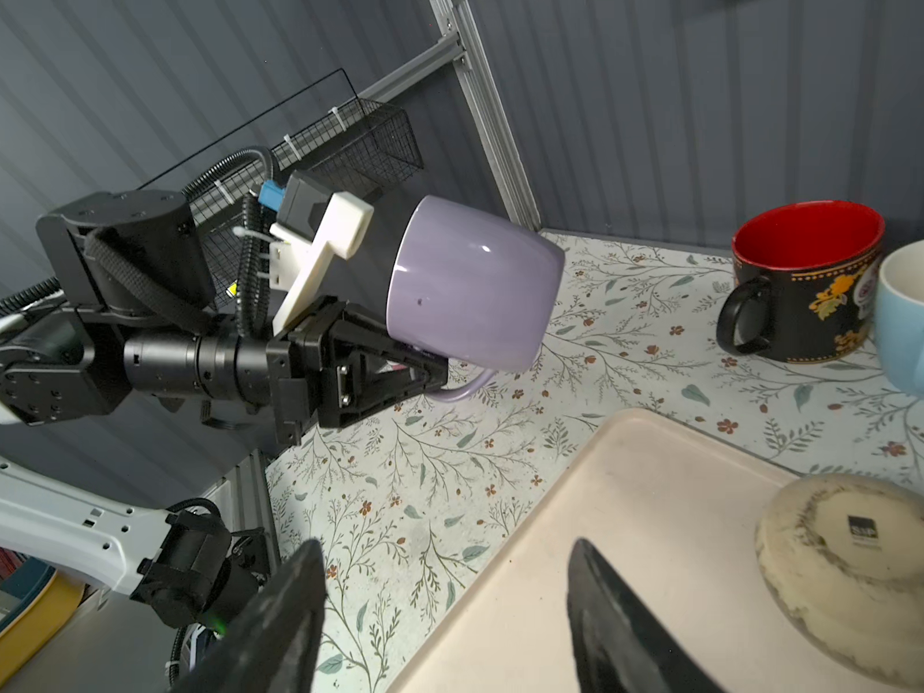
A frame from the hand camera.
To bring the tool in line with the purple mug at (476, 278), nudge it right.
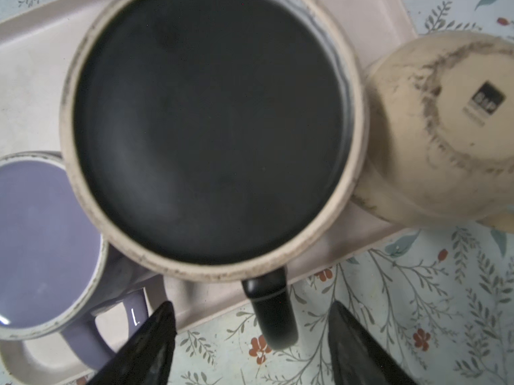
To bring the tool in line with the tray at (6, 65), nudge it left.
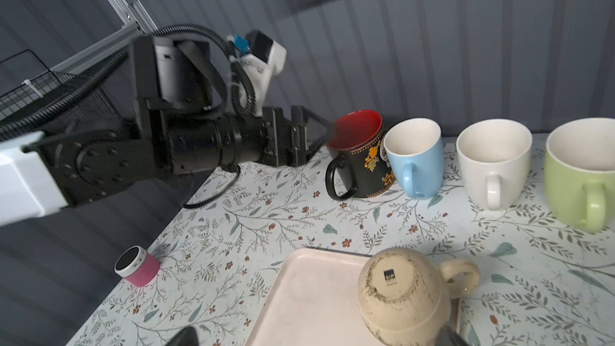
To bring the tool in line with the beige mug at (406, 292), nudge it right.
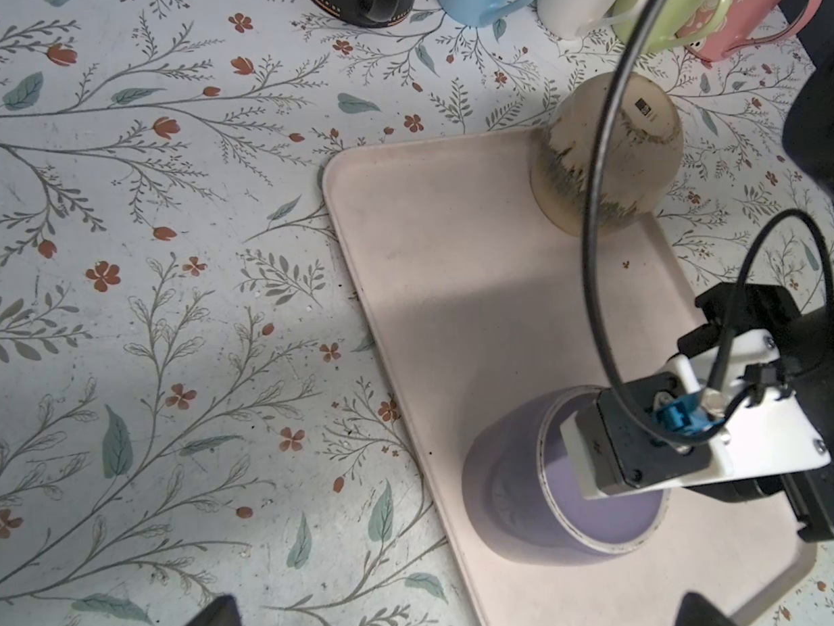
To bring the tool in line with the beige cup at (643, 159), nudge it right.
